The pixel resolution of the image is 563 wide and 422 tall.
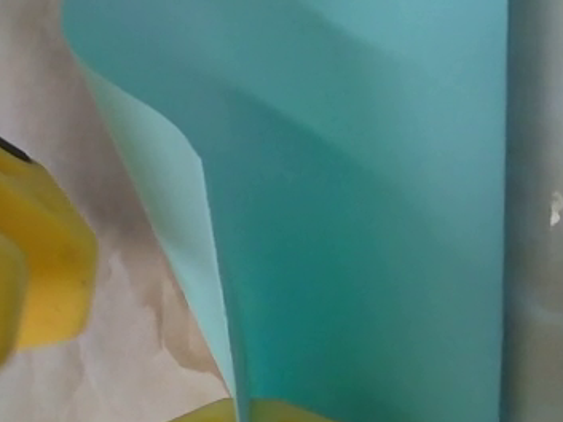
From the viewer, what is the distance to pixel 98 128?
16.0 centimetres

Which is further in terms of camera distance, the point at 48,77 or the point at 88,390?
the point at 48,77

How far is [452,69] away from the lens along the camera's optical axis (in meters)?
0.089

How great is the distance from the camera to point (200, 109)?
0.423 feet

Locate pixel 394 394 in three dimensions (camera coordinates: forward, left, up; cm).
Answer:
(8.9, -1.6, -2.6)

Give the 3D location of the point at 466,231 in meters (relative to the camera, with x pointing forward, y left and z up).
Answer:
(0.085, -0.025, -0.003)

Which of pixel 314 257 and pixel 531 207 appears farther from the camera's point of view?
pixel 314 257

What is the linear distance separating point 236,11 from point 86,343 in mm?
86

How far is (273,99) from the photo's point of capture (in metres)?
0.114

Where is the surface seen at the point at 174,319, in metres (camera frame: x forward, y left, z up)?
(0.128, 0.022, -0.022)

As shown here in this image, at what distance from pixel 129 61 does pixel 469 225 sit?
96 mm

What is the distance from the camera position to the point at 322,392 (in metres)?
0.098

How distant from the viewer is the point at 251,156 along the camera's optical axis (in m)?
0.117

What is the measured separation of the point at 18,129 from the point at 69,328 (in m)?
0.131

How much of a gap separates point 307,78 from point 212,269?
0.040 meters

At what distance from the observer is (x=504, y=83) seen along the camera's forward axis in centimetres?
8.4

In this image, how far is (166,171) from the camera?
0.442ft

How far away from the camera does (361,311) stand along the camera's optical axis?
0.312 ft

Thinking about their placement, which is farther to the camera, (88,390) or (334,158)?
(88,390)

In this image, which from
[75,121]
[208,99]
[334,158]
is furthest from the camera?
[75,121]

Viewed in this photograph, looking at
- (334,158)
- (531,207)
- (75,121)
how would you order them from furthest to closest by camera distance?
(75,121) > (334,158) > (531,207)

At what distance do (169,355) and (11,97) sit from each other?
0.398 ft

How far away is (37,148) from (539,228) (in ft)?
0.492
